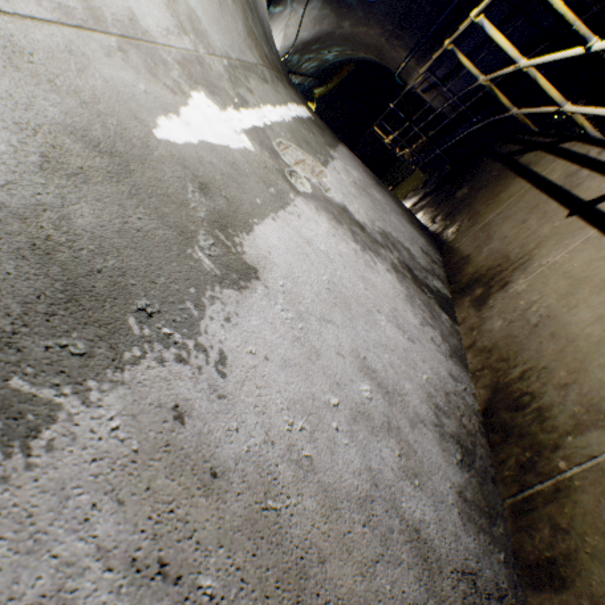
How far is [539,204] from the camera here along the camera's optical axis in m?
3.00

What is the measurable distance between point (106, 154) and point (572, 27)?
2113 millimetres

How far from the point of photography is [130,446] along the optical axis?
74cm

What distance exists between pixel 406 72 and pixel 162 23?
29.4 feet

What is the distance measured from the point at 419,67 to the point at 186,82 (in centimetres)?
857

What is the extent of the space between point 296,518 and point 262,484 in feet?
0.33

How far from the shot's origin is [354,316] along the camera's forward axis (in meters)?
1.74

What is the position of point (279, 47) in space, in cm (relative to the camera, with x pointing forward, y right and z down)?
(835, -49, -532)

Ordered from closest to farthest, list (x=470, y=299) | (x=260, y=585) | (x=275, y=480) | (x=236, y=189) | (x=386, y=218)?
1. (x=260, y=585)
2. (x=275, y=480)
3. (x=236, y=189)
4. (x=470, y=299)
5. (x=386, y=218)

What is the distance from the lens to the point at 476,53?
25.5 ft

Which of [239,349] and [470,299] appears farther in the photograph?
[470,299]

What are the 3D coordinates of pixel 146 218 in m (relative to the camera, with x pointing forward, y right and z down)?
(1.14, -0.43, -0.24)

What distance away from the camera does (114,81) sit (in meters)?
1.42

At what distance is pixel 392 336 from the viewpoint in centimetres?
187

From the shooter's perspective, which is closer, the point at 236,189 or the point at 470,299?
the point at 236,189

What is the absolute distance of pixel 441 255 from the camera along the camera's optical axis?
12.6 ft

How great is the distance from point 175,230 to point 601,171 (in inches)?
107

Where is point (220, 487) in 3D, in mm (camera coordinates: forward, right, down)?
(825, -156, 342)

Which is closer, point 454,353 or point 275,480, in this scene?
point 275,480

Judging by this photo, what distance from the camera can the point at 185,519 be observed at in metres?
0.74

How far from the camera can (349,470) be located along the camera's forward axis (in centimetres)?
113

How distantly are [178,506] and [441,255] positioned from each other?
349 cm

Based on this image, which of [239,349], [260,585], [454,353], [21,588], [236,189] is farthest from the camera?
[454,353]
